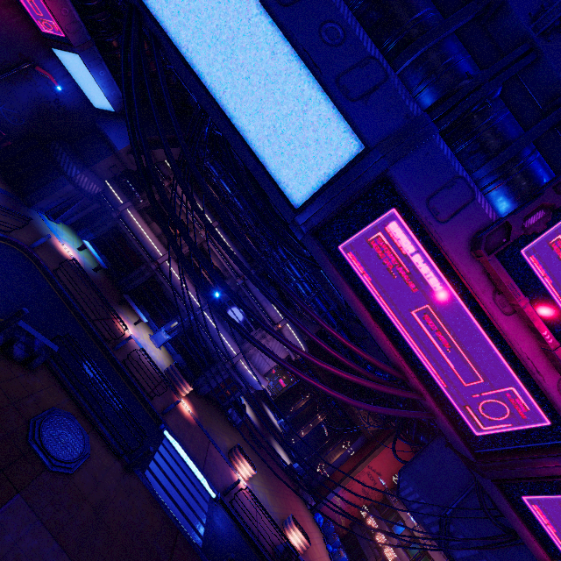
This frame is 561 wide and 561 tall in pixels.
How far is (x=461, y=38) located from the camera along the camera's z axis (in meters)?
4.70

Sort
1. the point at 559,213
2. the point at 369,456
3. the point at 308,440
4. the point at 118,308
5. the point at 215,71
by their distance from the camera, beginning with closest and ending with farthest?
the point at 559,213 < the point at 215,71 < the point at 118,308 < the point at 369,456 < the point at 308,440

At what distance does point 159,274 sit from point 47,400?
13933mm

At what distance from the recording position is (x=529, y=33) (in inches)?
156

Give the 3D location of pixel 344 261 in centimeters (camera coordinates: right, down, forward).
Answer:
(103, -30, 447)

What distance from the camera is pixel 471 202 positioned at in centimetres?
379

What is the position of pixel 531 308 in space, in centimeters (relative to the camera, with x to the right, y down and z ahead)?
(306, 35, 342)

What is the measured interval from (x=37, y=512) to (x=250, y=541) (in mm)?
12285

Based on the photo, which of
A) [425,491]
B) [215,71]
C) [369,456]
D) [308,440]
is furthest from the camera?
[308,440]

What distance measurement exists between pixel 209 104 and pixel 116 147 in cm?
1860

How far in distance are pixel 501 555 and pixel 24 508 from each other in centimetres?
1209

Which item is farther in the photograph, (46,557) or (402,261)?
(46,557)

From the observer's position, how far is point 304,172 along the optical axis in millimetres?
4250

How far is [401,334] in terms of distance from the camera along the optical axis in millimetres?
4469

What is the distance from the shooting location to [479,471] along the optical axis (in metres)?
4.64

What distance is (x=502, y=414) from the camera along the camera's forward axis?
13.8 feet

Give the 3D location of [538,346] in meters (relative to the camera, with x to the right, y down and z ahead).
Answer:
(3.46, 0.89, 3.76)

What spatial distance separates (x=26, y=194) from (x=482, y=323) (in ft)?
78.6

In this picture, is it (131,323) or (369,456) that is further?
(369,456)

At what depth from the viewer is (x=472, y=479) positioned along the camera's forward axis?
36.1ft

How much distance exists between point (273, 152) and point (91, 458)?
36.2ft

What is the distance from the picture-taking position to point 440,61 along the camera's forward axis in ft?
13.4

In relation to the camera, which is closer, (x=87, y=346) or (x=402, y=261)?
(x=402, y=261)
